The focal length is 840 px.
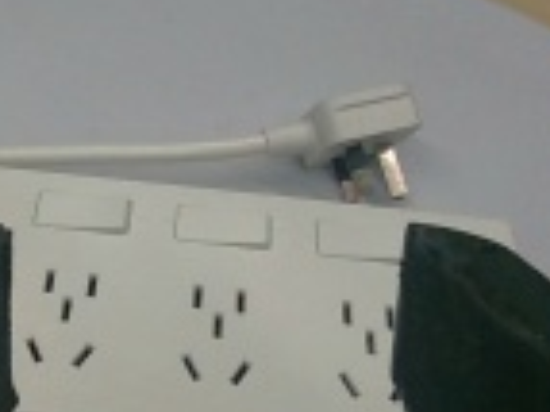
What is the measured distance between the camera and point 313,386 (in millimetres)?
233

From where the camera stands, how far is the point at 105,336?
0.759ft

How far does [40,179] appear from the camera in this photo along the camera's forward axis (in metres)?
0.26

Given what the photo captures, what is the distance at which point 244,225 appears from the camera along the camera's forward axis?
264 mm

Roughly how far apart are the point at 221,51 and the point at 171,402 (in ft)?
0.58

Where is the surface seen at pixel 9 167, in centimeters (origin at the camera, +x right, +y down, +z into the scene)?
(-9.4, -1.4, 28.6)

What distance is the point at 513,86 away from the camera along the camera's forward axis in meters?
0.36

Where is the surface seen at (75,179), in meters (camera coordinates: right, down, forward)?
(-0.065, -0.009, 0.265)

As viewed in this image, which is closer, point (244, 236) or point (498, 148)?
point (244, 236)

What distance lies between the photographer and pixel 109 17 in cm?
35.6

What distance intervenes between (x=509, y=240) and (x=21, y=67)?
194 millimetres

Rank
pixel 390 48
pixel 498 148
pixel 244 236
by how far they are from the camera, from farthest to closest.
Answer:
pixel 390 48 → pixel 498 148 → pixel 244 236

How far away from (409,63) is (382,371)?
16.5 cm

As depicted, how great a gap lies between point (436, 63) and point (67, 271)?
0.637 ft

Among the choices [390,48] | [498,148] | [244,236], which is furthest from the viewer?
[390,48]

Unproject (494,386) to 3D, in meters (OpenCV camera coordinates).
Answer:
(0.021, 0.018, 0.085)

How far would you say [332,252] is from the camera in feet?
0.86

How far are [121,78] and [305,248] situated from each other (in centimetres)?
11.9

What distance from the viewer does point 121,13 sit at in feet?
1.18

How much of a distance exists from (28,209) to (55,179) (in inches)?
0.59

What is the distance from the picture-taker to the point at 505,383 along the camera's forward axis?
0.08 metres
